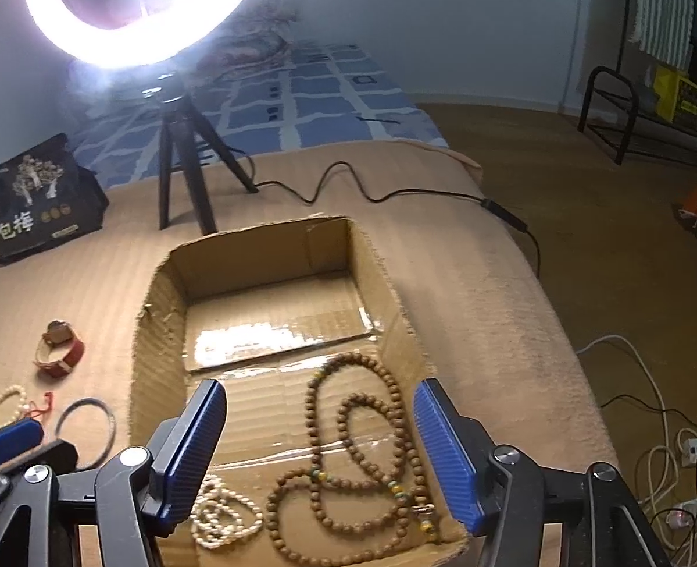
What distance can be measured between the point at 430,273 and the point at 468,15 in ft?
5.057

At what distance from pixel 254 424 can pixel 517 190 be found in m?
1.054

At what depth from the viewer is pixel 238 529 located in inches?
6.89

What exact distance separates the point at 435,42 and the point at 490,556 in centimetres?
172.5

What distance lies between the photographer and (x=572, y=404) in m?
0.236

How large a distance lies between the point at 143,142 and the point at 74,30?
0.475 metres

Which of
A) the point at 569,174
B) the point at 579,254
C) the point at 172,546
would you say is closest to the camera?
the point at 172,546

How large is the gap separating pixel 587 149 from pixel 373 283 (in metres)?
1.554

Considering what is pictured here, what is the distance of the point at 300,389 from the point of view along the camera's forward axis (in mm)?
249

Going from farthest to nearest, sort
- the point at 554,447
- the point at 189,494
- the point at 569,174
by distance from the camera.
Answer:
1. the point at 569,174
2. the point at 554,447
3. the point at 189,494

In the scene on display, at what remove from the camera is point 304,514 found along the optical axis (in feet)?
0.613

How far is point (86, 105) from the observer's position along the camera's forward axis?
80.1 centimetres

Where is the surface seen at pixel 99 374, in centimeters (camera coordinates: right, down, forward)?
(-22.5, 8.3, 26.0)

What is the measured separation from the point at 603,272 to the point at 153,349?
96.8 cm

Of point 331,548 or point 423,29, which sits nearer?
point 331,548

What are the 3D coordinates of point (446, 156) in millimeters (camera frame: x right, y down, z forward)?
(147, -188, 496)

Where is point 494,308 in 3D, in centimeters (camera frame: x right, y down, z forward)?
(13.2, 2.2, 30.1)

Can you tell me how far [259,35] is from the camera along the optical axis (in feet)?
2.696

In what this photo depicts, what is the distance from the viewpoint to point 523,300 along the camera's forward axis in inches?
12.22

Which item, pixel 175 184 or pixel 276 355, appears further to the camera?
pixel 175 184

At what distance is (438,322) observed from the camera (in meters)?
0.292

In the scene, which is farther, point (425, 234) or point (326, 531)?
point (425, 234)

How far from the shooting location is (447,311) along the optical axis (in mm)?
300
